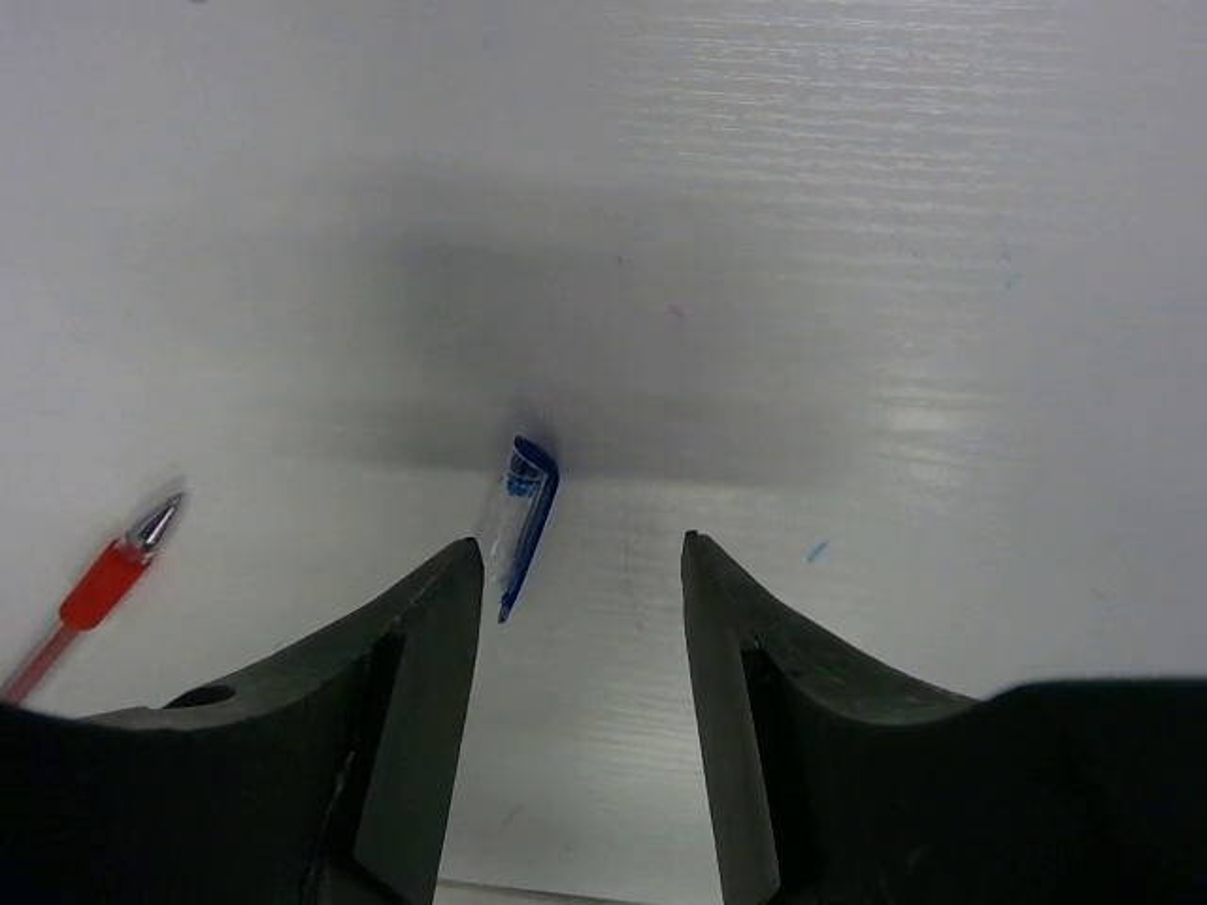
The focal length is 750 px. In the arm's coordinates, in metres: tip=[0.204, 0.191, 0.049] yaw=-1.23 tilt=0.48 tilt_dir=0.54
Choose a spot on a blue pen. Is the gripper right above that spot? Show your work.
Blue pen: at (521, 504)
Where the gripper would land: (596, 496)
Offset right in the image ≈ -0.017 m
Offset up in the image ≈ -0.003 m
Image right, in the arm's axes = (cos(yaw), sin(yaw)) = (cos(-1.23), sin(-1.23)) = (0.334, -0.942)
Image up, in the arm's axes = (-sin(yaw), cos(yaw)) = (0.942, 0.334)
Move = offset right × image right + offset up × image up = -0.017 × (0.334, -0.942) + (-0.003) × (0.942, 0.334) = (-0.009, 0.015) m
Goal = tip + move = (0.204, 0.191) + (-0.009, 0.015) = (0.195, 0.206) m
Distance to move = √((-0.009)² + 0.015²) = 0.017 m
Lined up (within 0.02 m)? 0.017 < 0.02, so yes
